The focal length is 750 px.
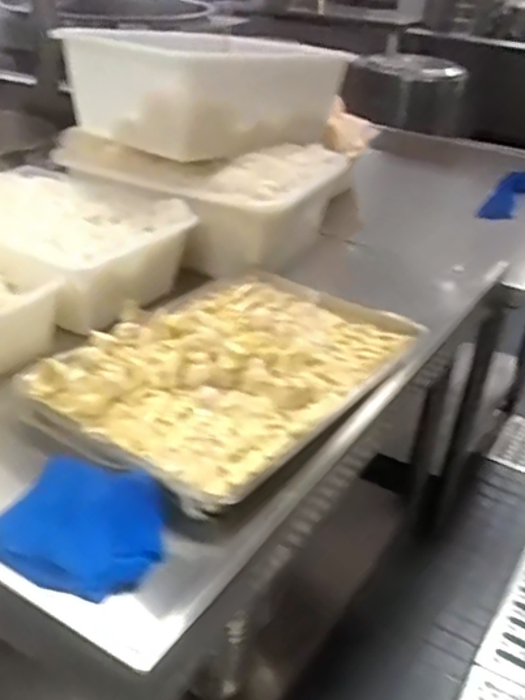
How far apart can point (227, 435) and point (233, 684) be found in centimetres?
56.5

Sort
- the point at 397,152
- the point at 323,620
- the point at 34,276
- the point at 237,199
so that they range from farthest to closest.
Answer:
the point at 397,152 > the point at 323,620 > the point at 237,199 > the point at 34,276

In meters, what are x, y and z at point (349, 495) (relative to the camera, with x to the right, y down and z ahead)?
(0.219, 0.370, 1.901)

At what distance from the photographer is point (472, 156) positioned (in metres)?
2.115

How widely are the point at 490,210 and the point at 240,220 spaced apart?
1051 mm

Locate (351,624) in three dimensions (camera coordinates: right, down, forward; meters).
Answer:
(0.200, 0.618, 1.672)

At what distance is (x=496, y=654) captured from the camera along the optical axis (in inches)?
67.48

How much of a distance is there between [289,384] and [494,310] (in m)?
0.795

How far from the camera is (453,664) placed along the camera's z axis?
66.05 inches

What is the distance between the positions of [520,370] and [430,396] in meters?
0.778

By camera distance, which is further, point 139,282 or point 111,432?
point 139,282

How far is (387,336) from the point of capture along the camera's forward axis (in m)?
1.269

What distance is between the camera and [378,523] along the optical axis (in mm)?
1908

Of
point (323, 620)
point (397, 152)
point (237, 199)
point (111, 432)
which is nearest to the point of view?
point (111, 432)

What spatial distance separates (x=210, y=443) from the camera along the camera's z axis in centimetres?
96.7

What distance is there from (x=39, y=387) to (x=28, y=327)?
0.155 m

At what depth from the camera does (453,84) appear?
2.752 m

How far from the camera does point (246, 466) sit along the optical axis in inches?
36.96

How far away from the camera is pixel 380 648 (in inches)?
65.63

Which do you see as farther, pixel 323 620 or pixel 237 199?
pixel 323 620

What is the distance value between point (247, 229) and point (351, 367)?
32.9cm

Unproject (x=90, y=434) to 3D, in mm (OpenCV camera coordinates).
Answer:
(-229, 112, 979)
